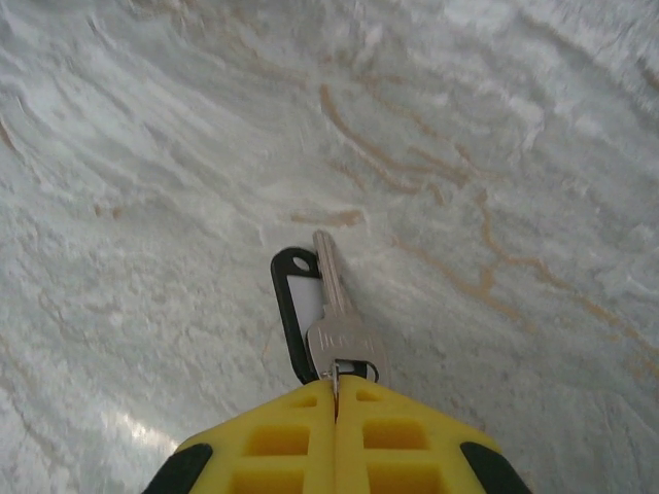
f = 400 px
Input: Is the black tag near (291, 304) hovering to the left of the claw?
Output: yes
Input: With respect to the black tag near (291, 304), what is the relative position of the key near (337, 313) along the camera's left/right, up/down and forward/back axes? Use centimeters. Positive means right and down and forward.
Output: (+1.3, +0.3, +0.0)
